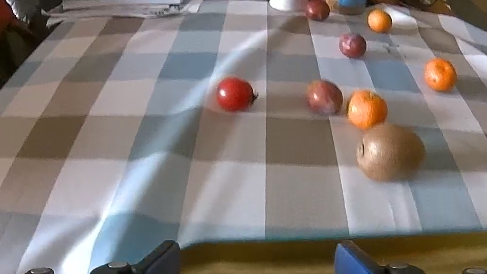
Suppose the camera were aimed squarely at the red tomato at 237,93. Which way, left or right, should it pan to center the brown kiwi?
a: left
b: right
b: right
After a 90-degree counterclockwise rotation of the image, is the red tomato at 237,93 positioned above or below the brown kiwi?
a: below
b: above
a: below
